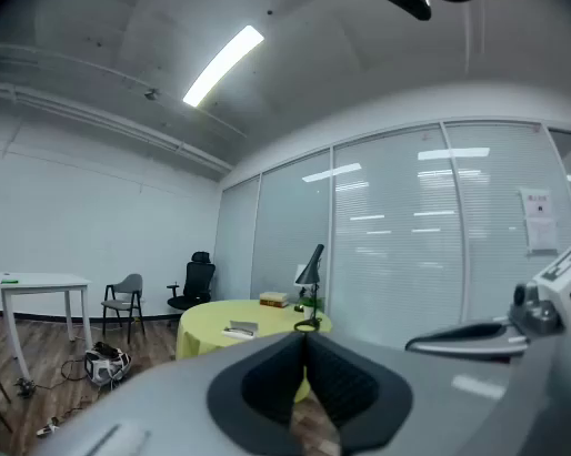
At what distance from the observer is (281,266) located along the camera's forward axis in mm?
1810

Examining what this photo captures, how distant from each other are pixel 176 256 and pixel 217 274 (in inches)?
29.67

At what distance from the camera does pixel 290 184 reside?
2006mm

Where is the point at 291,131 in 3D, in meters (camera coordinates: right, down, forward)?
(0.070, -1.371, 2.235)

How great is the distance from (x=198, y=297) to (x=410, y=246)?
2.802m

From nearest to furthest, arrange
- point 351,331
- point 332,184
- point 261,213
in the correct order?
point 351,331
point 332,184
point 261,213

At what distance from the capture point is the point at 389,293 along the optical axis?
1.072 meters

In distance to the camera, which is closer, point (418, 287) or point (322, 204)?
point (418, 287)

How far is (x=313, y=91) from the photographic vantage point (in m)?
2.135

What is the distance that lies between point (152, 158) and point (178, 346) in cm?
296.6

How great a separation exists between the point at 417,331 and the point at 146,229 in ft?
11.472

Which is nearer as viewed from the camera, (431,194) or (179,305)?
(431,194)

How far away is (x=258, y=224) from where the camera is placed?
7.294 ft

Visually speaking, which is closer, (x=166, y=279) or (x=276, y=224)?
(x=276, y=224)

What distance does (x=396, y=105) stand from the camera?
4.411 ft

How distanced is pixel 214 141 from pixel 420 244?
3.590 metres

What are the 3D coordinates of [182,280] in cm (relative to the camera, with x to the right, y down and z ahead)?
(-175.3, 84.4, 253.2)

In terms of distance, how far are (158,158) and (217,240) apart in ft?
5.835

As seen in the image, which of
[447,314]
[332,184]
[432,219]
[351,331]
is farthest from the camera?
[332,184]

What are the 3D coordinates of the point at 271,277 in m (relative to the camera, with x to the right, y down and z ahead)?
(-0.165, 0.575, 1.872)

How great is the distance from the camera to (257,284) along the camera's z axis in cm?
200.0

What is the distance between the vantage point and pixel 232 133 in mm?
2969

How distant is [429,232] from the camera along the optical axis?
3.241ft
